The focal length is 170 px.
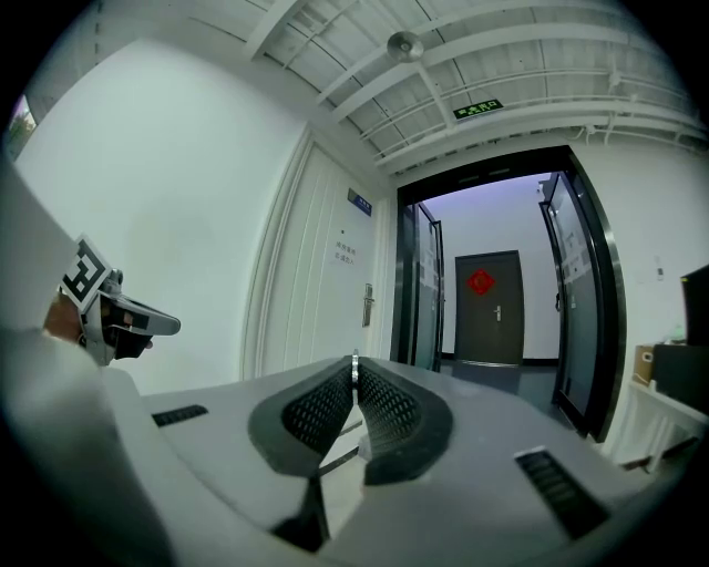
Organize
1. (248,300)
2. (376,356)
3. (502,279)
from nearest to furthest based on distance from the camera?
1. (248,300)
2. (376,356)
3. (502,279)

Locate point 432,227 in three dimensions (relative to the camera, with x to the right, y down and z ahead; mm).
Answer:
(1009, -684, 2094)

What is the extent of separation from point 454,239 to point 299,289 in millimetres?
4023

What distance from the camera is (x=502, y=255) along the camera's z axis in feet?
9.451

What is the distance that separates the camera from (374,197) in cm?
144.2

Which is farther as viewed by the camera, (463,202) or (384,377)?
(463,202)

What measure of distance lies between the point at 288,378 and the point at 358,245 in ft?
3.925

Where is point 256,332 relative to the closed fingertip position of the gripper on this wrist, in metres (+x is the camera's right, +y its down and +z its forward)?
(-0.424, 0.180, 0.525)

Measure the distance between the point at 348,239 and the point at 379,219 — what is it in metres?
0.478

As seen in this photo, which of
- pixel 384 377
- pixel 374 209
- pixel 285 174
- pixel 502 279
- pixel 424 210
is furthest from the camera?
pixel 502 279

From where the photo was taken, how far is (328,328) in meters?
0.972

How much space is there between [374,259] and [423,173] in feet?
3.853

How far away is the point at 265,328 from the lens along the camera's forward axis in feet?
2.219

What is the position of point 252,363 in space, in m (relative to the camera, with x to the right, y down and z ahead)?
(-0.447, 0.363, 0.595)

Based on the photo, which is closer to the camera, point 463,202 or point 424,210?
point 424,210

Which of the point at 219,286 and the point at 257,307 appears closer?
the point at 219,286

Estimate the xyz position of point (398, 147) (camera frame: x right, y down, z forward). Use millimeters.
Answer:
(406, -1307, 1402)

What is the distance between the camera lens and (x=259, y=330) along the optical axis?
648mm

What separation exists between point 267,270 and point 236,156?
55.9cm

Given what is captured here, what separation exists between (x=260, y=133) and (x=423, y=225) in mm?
1763

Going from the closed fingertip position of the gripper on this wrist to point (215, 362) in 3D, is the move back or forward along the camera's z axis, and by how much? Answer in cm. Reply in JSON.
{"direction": "forward", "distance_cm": 37.9}

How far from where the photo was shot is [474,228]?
11.149 ft

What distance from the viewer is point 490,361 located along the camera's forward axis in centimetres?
260.0

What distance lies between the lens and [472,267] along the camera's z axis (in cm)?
329.4

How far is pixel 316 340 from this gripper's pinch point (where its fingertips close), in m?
0.873

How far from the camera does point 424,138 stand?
112.8 centimetres

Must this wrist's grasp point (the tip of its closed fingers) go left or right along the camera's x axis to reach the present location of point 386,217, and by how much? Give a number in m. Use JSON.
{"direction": "right", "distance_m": 0.268}
